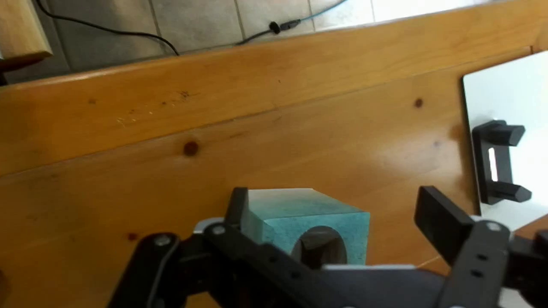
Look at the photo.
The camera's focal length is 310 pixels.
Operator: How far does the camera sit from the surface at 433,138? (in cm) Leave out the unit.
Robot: 52.1
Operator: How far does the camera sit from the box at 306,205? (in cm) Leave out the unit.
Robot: 33.9
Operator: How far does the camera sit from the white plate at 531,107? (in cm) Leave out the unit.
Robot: 59.2
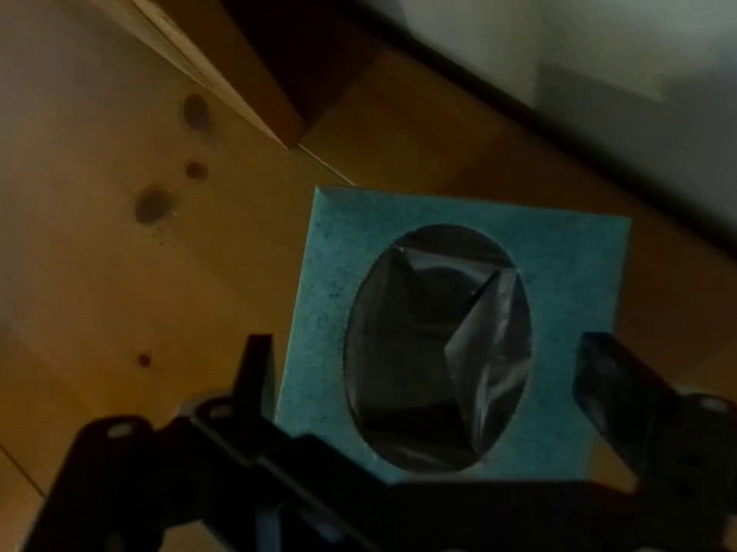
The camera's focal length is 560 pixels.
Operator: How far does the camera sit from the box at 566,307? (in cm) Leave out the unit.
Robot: 20.0
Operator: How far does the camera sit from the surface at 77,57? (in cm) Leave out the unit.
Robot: 40.4
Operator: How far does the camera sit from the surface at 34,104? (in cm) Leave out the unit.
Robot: 41.0
